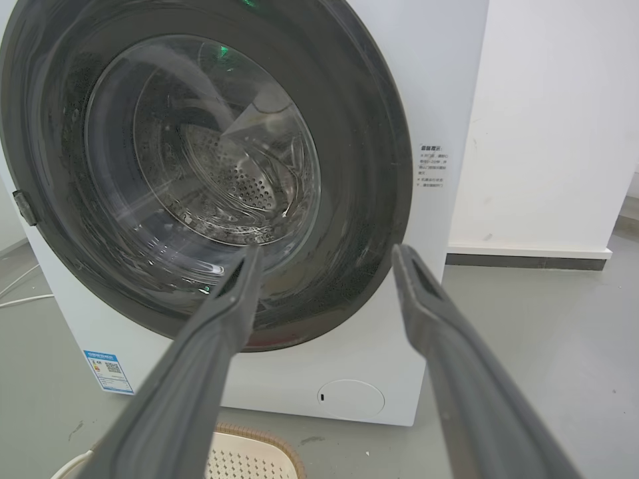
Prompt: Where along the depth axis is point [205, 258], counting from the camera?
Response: 0.489 metres

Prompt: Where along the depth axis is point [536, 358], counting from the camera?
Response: 0.747 metres

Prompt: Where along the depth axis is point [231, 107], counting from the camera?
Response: 0.392 metres

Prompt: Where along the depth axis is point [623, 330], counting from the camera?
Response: 0.802 metres

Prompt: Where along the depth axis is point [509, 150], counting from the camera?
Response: 0.911 metres

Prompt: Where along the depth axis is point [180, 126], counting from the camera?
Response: 0.427 metres

